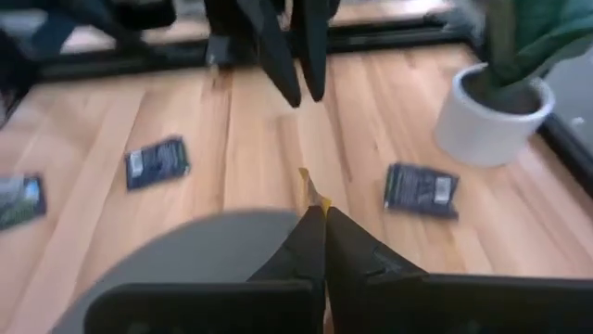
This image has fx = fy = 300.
I'd like the distance from the camera to the surface at (x=311, y=256). Measure in inches. Leave out the unit.
2.7

Which sits further from the lens, the surface at (x=414, y=116) or the surface at (x=483, y=186)?
surface at (x=414, y=116)

What distance separates the surface at (x=155, y=225) from the camera (inches)? Leave out the unit.
12.6

